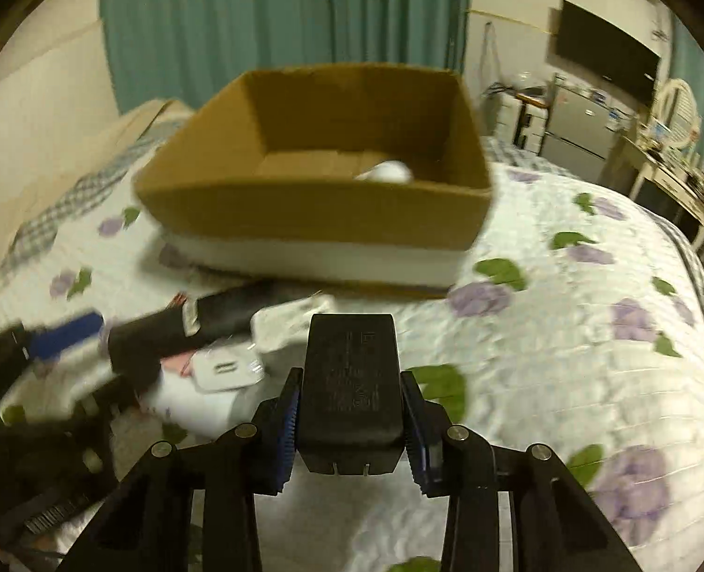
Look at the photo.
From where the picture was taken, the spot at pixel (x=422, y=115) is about 24.6 centimetres away.
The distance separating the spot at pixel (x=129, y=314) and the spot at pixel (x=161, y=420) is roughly 11.1 centimetres.
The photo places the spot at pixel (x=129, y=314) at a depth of 19.9 centimetres.
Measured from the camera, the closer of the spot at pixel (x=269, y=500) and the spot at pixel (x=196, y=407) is the spot at pixel (x=269, y=500).
